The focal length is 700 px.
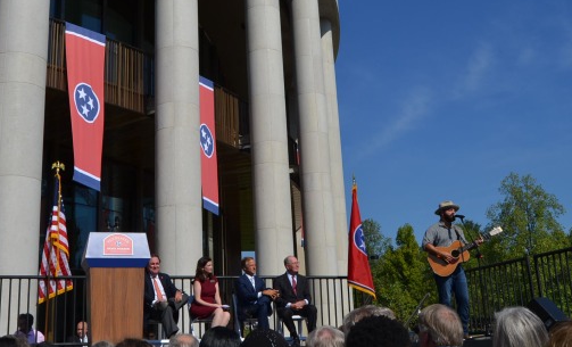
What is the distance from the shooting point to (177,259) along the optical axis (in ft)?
45.2

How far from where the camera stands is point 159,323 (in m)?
12.0

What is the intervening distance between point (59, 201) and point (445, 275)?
8672 millimetres

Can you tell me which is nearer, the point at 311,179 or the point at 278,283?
the point at 278,283

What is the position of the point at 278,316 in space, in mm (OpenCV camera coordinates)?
(-144, 2599, 12749)

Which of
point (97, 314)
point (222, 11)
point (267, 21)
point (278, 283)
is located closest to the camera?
point (97, 314)

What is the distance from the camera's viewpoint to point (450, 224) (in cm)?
1200

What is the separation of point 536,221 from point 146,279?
39731 millimetres

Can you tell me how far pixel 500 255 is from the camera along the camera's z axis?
46763mm

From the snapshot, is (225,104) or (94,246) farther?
(225,104)

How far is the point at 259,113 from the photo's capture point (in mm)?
17593

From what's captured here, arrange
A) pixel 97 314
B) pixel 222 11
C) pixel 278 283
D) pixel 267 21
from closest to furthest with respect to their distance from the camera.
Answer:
pixel 97 314 < pixel 278 283 < pixel 267 21 < pixel 222 11

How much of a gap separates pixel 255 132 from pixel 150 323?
605cm

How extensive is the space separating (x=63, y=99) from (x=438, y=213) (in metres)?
9.54

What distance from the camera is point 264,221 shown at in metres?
16.8

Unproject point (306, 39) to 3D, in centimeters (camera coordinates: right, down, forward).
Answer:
(62, -407, 2111)

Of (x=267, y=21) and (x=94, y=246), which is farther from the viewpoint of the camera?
(x=267, y=21)

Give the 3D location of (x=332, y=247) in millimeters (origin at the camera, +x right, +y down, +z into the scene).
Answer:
(1289, 2040, 19356)

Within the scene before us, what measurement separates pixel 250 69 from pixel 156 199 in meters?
5.11

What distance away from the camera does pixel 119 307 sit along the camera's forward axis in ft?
34.0

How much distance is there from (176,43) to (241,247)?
17.9 meters

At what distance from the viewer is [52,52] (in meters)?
16.1

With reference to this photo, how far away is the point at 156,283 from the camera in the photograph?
38.2 ft
